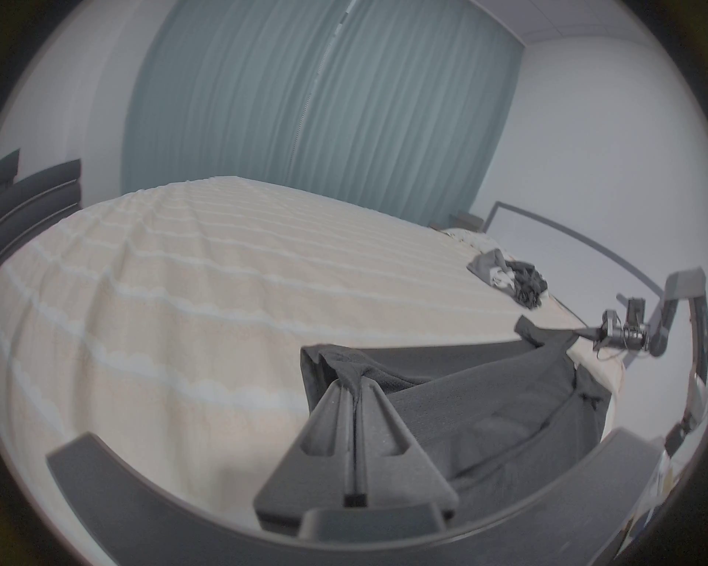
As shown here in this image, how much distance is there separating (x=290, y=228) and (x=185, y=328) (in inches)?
12.78

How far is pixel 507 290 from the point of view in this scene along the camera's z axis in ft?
1.80

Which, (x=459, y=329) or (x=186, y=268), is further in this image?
(x=459, y=329)

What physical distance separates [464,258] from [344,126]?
1.25 metres

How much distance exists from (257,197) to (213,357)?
2.057ft

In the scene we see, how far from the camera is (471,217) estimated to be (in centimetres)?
158.0

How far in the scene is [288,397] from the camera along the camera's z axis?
0.12 metres

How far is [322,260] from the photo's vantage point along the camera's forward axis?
0.32 meters

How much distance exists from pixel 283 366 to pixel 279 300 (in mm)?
84

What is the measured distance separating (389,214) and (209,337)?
165.6 centimetres

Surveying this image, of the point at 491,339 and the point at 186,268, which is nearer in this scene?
the point at 186,268

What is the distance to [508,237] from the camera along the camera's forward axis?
4.152 feet

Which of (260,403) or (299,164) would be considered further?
(299,164)

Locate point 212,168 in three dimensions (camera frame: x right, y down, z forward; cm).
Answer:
(-108.2, -88.5, 113.3)

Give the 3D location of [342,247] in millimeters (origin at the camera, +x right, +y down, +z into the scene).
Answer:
(-22, -77, 404)

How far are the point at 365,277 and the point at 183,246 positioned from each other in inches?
11.44

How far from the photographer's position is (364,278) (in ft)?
1.03

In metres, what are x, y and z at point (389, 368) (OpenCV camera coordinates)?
(0.033, 0.076, 0.161)

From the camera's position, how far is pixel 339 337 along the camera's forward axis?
0.19 metres

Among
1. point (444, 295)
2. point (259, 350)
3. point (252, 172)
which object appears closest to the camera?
point (259, 350)

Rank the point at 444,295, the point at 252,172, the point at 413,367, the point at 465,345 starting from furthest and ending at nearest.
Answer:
the point at 252,172, the point at 444,295, the point at 465,345, the point at 413,367

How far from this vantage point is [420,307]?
0.29 meters

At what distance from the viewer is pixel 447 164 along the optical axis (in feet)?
4.70
